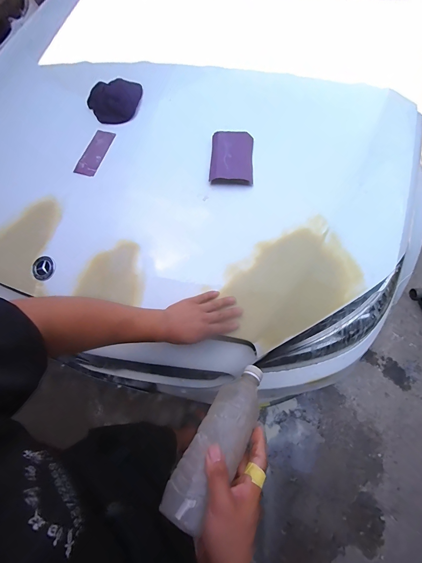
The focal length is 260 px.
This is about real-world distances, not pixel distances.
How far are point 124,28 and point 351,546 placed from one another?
7.454ft

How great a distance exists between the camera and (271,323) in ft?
1.885

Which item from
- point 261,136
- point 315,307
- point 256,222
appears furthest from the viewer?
point 256,222

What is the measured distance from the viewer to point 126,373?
0.868 m

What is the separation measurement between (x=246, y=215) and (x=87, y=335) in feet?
2.237

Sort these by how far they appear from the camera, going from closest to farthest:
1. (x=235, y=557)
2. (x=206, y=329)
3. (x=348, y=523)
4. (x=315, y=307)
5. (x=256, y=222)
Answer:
(x=235, y=557), (x=206, y=329), (x=315, y=307), (x=256, y=222), (x=348, y=523)

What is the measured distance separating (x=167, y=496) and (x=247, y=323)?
0.329m

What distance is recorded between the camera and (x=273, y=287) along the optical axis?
0.574 metres

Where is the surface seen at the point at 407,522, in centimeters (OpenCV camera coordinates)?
(79.5, 97.5, 105.9)

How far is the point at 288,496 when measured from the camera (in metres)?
1.102

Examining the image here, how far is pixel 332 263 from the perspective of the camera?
579 millimetres

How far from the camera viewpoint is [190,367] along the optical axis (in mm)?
650

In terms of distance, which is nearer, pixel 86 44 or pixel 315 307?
pixel 315 307

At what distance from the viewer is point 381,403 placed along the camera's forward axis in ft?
4.151

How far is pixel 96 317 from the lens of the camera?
38.2 centimetres

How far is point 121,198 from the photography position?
0.722 m

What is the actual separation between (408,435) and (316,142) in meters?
1.289

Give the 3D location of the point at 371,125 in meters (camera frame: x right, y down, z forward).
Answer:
(0.456, -0.441, 0.741)

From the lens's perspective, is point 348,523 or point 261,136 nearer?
point 261,136

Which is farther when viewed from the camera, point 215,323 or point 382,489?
point 382,489

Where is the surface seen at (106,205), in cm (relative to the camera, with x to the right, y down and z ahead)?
(-28.6, -20.9, 71.4)

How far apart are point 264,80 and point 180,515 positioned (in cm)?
98.6

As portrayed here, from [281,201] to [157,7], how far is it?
93.8 centimetres
